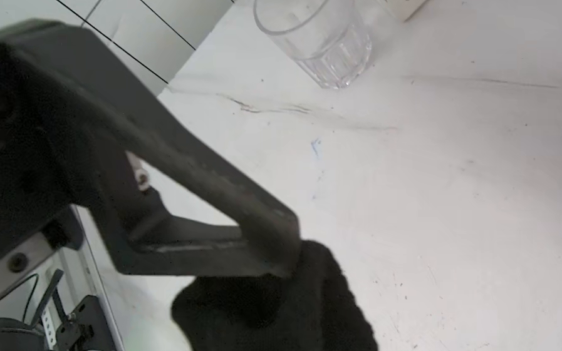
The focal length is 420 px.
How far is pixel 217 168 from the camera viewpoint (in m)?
0.097

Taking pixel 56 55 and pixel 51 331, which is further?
pixel 51 331

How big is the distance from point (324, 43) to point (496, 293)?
0.237 meters

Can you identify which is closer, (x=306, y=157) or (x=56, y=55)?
(x=56, y=55)

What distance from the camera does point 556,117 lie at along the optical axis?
0.969ft

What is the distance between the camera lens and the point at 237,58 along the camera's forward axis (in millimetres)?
532

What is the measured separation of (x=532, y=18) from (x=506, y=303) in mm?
218

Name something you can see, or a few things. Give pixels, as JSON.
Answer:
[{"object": "clear tumbler", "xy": [316, 17]}]

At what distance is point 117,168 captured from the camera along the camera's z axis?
121 mm

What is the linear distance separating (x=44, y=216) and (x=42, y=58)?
0.143ft

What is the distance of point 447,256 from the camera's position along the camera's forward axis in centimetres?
30.1

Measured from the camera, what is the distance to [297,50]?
1.253 ft

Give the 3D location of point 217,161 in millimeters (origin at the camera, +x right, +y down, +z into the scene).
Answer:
(-14, -2, 98)

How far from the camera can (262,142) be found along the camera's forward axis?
0.458 m

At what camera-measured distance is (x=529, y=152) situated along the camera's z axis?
0.297m

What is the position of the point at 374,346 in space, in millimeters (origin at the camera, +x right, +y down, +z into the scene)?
(19, 33, 81)

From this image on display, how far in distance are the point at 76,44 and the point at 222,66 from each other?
0.439 m

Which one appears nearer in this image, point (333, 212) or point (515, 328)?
point (515, 328)
